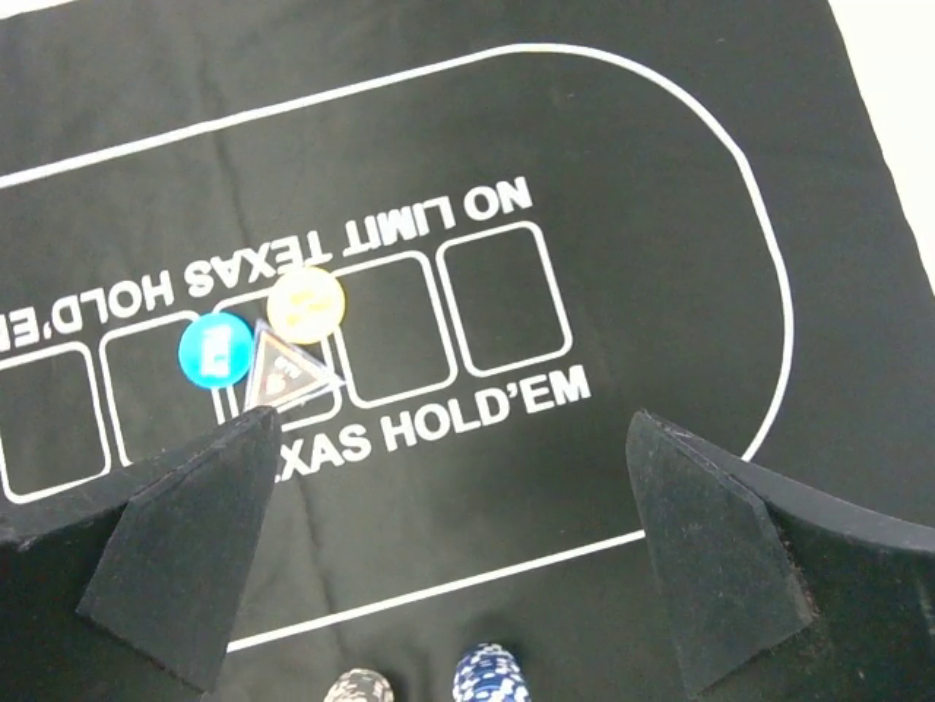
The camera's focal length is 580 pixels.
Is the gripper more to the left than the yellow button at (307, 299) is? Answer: No
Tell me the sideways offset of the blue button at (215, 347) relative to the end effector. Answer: Left by 0.163 metres
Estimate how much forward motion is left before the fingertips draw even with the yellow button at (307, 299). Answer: Approx. 0.193 metres
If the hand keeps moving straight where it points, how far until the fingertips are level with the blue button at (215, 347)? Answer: Approx. 0.165 metres
